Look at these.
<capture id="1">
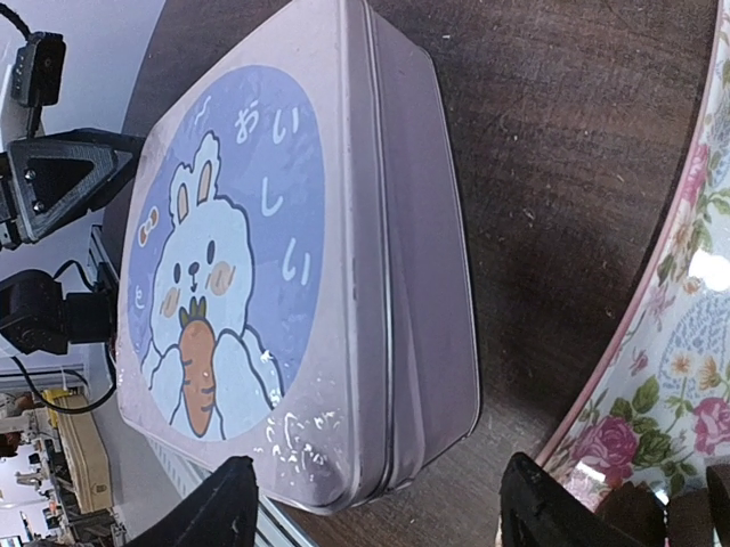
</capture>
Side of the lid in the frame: left.
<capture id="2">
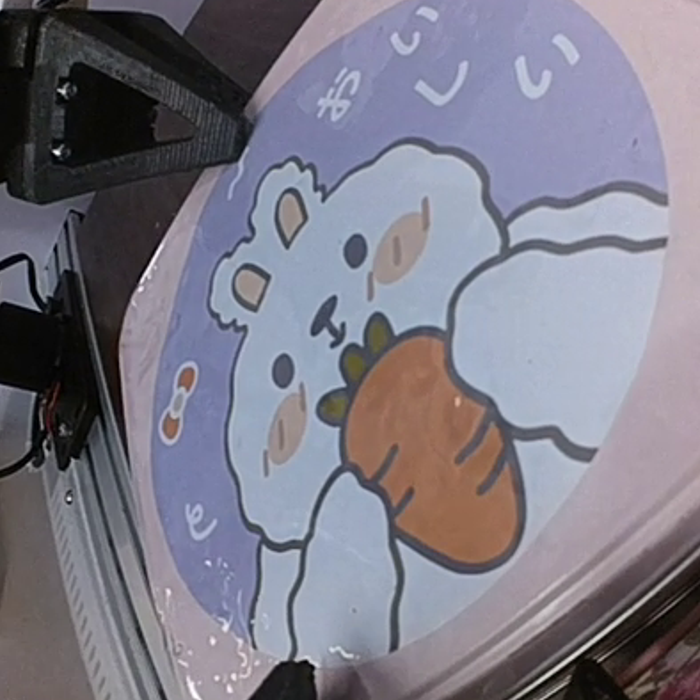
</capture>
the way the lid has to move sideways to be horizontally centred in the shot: left.
